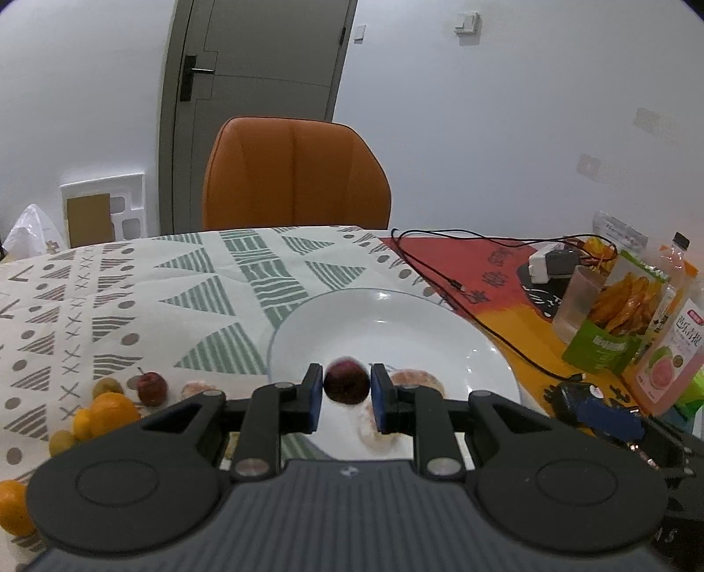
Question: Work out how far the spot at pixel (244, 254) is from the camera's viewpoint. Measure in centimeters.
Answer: Around 40.7 centimetres

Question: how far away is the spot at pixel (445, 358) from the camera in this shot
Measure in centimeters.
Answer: Around 30.0 centimetres

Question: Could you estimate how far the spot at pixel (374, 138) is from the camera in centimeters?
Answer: Around 132.4 centimetres

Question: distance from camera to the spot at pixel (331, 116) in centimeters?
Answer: Around 158.5 centimetres

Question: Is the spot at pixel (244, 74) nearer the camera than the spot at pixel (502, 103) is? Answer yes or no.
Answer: No

